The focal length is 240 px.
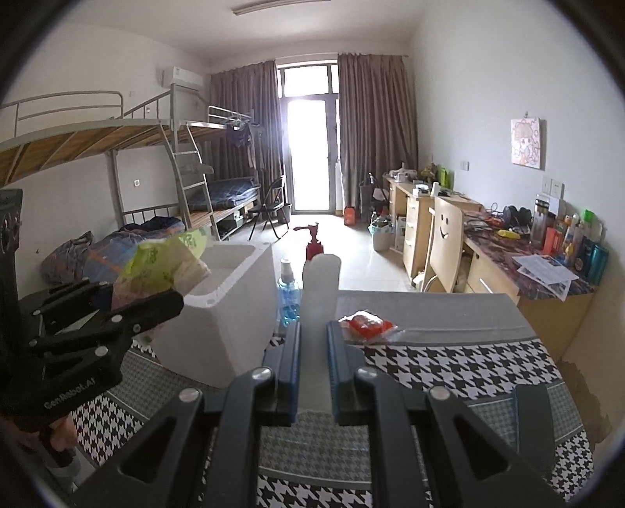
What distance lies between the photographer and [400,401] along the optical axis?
60 millimetres

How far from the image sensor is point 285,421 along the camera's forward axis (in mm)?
64

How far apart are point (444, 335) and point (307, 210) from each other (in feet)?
12.279

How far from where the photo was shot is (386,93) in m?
2.772

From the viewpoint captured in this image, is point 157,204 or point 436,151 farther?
point 157,204

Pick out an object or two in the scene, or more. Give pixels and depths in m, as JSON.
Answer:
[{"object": "houndstooth tablecloth", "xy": [449, 367], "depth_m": 0.309}, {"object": "blue spray bottle", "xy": [289, 301], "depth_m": 0.409}, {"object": "red pump bottle", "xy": [313, 242], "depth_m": 0.334}, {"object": "flat white foam lid", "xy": [320, 281], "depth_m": 0.150}, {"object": "green pack", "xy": [167, 262], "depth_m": 0.138}, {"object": "foam box", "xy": [230, 313], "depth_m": 0.253}]

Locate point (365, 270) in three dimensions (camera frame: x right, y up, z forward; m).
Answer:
(0.486, -0.044, 2.202)

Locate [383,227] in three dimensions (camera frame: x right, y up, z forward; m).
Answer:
(0.744, 0.411, 2.434)

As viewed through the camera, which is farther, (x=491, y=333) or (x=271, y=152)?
(x=271, y=152)

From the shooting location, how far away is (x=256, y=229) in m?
3.308

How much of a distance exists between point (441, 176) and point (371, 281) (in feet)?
4.552

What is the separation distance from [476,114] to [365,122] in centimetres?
205.2

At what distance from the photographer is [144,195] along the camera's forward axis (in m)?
2.302

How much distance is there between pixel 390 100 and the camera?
2824 millimetres

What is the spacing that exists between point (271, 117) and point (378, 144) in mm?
1683

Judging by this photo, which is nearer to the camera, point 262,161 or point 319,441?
point 319,441

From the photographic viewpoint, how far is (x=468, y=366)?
0.987 ft

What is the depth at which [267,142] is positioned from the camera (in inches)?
130.82
